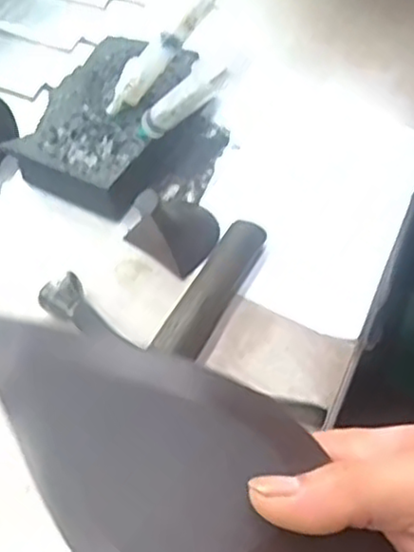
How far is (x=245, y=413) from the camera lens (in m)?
0.251

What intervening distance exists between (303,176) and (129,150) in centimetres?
20.3

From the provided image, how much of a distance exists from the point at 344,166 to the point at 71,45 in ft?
0.886

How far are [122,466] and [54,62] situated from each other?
0.473 m

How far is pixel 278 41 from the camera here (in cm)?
55.6

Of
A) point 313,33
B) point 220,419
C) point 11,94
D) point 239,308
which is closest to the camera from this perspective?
point 220,419

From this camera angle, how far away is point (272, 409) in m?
0.252

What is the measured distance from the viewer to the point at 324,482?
0.224 meters

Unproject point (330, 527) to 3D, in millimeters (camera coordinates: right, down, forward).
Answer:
(39, 80, 221)

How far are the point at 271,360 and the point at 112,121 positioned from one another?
7.37 inches

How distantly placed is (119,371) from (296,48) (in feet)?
1.239

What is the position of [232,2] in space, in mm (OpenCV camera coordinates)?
(19, -213, 555)

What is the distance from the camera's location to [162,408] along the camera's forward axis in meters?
0.250

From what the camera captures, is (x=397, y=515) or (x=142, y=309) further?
(x=142, y=309)

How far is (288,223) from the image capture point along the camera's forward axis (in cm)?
61.5

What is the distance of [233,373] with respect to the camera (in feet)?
1.297

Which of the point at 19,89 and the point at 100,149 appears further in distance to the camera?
the point at 19,89

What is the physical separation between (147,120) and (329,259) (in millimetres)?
238

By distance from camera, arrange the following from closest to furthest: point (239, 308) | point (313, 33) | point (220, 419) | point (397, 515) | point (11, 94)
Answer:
point (397, 515), point (220, 419), point (239, 308), point (313, 33), point (11, 94)

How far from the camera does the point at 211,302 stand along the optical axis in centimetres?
40.5

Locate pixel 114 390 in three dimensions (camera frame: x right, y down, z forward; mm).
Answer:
(-34, 41, 252)

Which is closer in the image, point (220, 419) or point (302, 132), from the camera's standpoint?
point (220, 419)

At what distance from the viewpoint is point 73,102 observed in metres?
0.464
